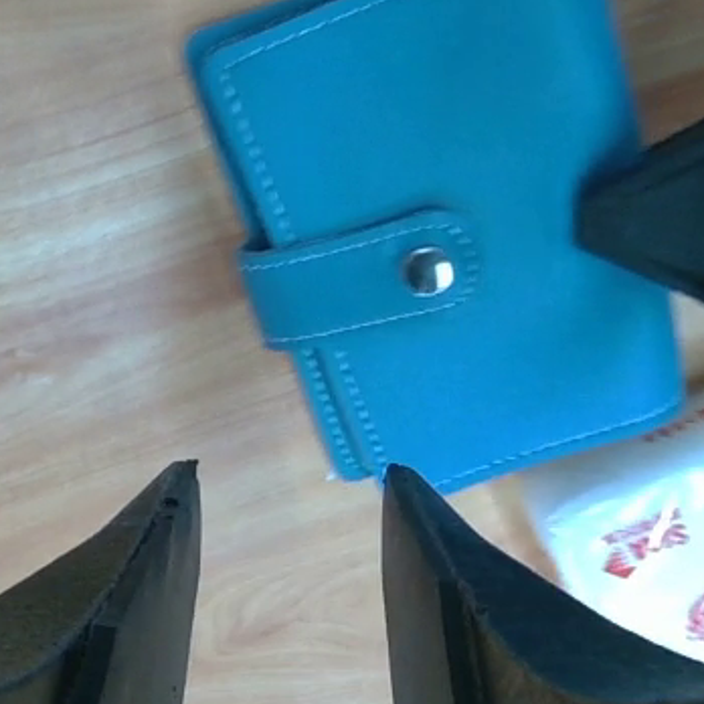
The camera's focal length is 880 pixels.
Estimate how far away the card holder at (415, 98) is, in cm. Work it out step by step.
Real span: about 7.4 cm
Edge pixels: (239, 265), (610, 171)
Span in the image = sqrt((610 - 239)^2 + (265 - 171)^2) = 383 px
Depth = focal length * real span / span in the image = 880 * 7.4 / 383 = 17.0 cm
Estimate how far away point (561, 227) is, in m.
0.17
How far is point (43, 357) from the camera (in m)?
0.20
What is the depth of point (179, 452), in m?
0.21
